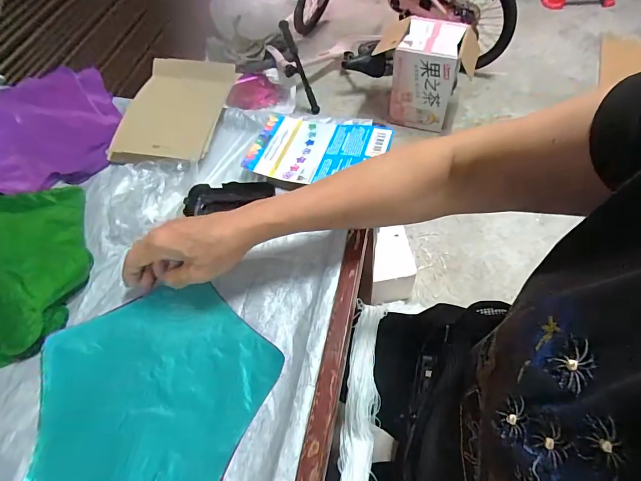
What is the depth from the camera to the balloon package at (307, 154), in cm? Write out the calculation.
Edges: (252, 144), (383, 153)
Actual size across the view ~ 17.8 cm
Size in the image = sqrt((383 - 252)**2 + (153 - 144)**2) = 131 px
Focal length ~ 370 px
Depth = focal length * actual size / size in the image = 370 * 17.8 / 131 = 50.3 cm
